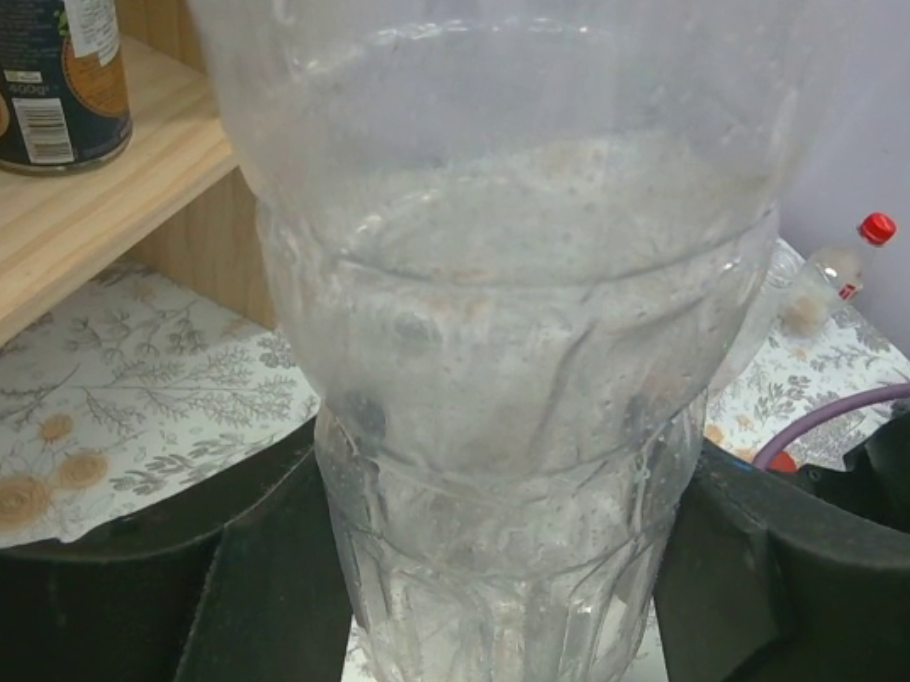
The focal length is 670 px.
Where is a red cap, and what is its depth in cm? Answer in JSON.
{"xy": [880, 228], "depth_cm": 65.4}
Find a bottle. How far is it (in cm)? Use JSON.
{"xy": [831, 279], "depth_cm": 69.7}
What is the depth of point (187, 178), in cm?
34.5
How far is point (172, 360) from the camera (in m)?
0.514
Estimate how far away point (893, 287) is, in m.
0.827
